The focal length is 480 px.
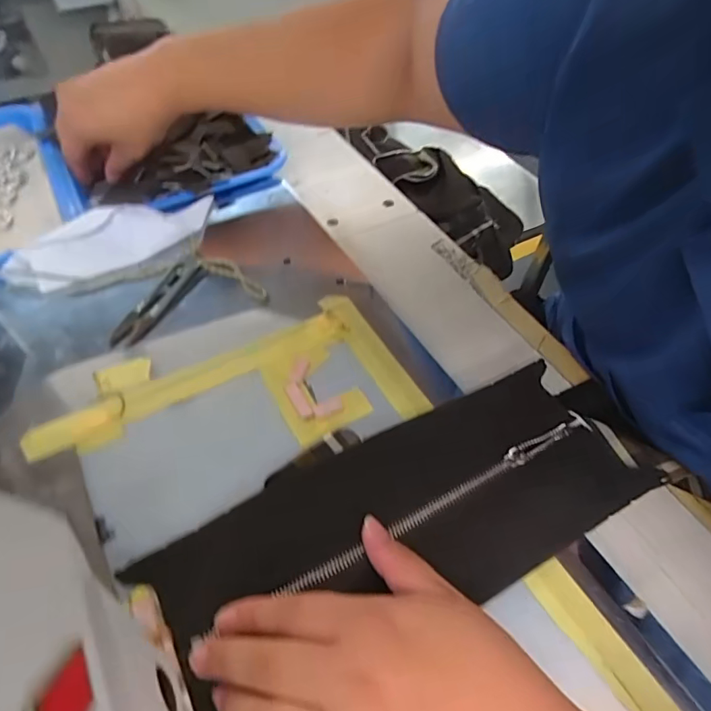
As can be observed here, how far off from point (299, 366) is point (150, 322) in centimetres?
12.9

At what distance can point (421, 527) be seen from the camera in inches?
11.60

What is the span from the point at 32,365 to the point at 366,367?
0.255 meters

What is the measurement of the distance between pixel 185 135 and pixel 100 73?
0.108 meters

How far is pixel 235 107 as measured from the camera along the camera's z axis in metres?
0.464

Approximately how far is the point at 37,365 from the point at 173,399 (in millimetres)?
116

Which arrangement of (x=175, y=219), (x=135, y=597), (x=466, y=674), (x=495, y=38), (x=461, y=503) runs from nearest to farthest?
(x=466, y=674), (x=135, y=597), (x=461, y=503), (x=495, y=38), (x=175, y=219)

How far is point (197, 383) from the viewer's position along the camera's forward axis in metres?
0.357

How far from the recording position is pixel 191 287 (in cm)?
41.6

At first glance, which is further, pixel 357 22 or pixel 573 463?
pixel 357 22

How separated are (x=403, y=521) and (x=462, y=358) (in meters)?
0.154

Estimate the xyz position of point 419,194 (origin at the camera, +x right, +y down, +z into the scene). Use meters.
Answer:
(0.077, -0.195, 0.587)

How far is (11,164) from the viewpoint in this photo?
0.538 meters

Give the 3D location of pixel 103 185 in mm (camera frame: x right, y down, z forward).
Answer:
(-262, -177, 506)

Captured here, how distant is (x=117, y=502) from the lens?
30.1cm

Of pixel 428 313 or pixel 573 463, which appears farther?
pixel 428 313

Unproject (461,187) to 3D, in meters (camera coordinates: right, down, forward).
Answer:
(0.137, -0.217, 0.627)

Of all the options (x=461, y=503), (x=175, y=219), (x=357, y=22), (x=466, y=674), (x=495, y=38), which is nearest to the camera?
(x=466, y=674)

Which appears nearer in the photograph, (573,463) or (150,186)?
(573,463)

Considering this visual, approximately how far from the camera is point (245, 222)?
498 millimetres

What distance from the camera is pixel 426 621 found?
22.4 centimetres

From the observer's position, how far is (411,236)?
496mm

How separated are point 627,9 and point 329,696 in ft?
1.095
